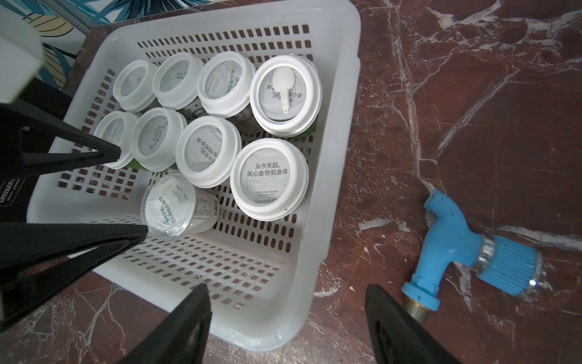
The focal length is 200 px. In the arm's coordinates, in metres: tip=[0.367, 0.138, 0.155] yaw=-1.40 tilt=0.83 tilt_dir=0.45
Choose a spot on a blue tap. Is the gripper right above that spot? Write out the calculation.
Blue tap: pixel (450, 239)
Where the gripper would land: (305, 284)
Offset right in the picture ≈ 0.113 m
Offset up in the picture ≈ 0.029 m
Picture right, in the arm's axes = (cos(yaw), sin(yaw)) = (cos(-1.40), sin(-1.40)) = (0.170, -0.985)
Picture up, in the arm's axes = (-sin(yaw), cos(yaw)) = (0.985, 0.170)
Move = offset right × picture right + offset up × picture up = 0.113 × (0.170, -0.985) + 0.029 × (0.985, 0.170) = (0.048, -0.106) m
Goal = tip + move = (0.367, 0.138) + (0.048, -0.106) = (0.415, 0.032) m
Distance to move = √(0.048² + (-0.106)²) = 0.116 m
Lined up (within 0.02 m)? 0.116 ≥ 0.02, so no
